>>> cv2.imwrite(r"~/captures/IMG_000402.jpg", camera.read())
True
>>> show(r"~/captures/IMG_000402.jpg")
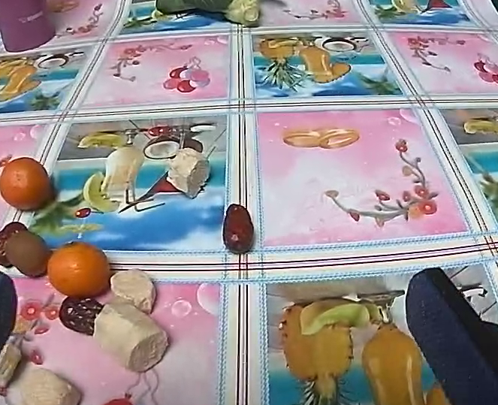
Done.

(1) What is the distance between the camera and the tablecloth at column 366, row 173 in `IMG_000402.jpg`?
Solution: 0.297 metres
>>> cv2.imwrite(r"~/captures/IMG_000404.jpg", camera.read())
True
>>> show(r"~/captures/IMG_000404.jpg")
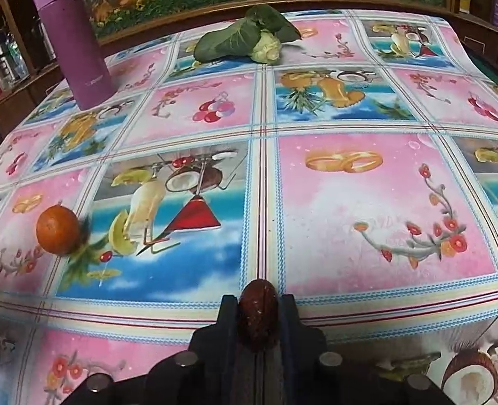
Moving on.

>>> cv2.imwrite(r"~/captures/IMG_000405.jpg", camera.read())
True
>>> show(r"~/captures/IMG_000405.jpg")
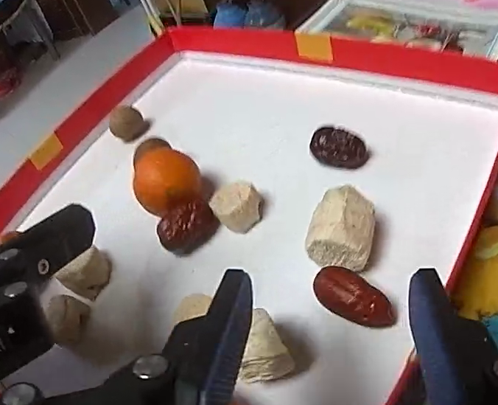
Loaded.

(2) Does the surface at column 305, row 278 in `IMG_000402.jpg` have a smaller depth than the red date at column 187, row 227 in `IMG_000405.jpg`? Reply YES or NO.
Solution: NO
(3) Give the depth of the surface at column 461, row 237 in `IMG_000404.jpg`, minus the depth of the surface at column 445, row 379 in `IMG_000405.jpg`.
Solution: 0.059 metres
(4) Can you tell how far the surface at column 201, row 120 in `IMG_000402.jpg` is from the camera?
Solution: 0.344 metres
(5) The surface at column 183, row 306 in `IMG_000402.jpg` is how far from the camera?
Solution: 0.230 metres
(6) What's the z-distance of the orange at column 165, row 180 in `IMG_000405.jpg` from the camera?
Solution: 0.206 metres
